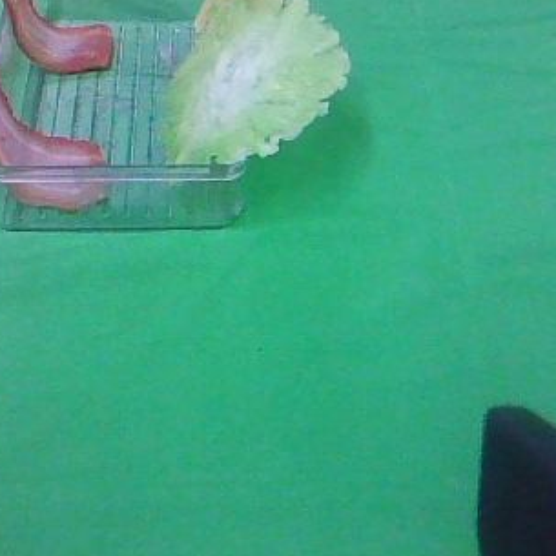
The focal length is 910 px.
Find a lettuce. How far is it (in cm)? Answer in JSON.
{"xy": [265, 66], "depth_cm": 45.1}
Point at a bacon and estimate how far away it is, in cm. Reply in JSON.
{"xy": [79, 48], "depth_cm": 53.6}
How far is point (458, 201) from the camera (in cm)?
46.8
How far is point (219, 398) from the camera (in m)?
0.395
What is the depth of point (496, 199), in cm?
46.9
